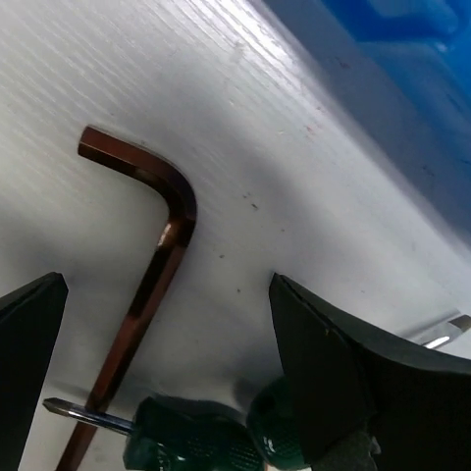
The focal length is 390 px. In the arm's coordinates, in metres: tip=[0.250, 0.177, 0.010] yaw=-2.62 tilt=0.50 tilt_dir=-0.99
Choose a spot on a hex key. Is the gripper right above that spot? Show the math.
Hex key: at (100, 147)
Where the gripper would land: (166, 284)
Gap right in the image ≈ -0.022 m
Gap up in the image ≈ 0.053 m
Image right, in the arm's axes = (cos(yaw), sin(yaw)) = (cos(-2.62), sin(-2.62)) = (-0.867, -0.498)
Image up, in the arm's axes = (-sin(yaw), cos(yaw)) = (0.498, -0.867)
Move = gap right * image right + gap up * image up = -0.022 * (-0.867, -0.498) + 0.053 * (0.498, -0.867) = (0.045, -0.035) m
New position = tip + move = (0.250, 0.177) + (0.045, -0.035) = (0.295, 0.142) m
Distance to move = sqrt(0.045^2 + (-0.035)^2) = 0.057 m
Lined up (within 0.02 m)? 0.057 >= 0.02, so no
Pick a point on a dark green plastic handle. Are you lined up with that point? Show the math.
Dark green plastic handle: at (168, 441)
Where the gripper would land: (166, 284)
Gap right in the image ≈ 0.001 m
Gap up in the image ≈ -0.060 m
Image right, in the arm's axes = (cos(yaw), sin(yaw)) = (cos(-2.62), sin(-2.62)) = (-0.867, -0.498)
Image up, in the arm's axes = (-sin(yaw), cos(yaw)) = (0.498, -0.867)
Move = gap right * image right + gap up * image up = 0.001 * (-0.867, -0.498) + (-0.060) * (0.498, -0.867) = (-0.031, 0.052) m
New position = tip + move = (0.250, 0.177) + (-0.031, 0.052) = (0.219, 0.229) m
Distance to move = sqrt((-0.031)^2 + 0.052^2) = 0.061 m
Lined up (within 0.02 m)? 0.061 >= 0.02, so no
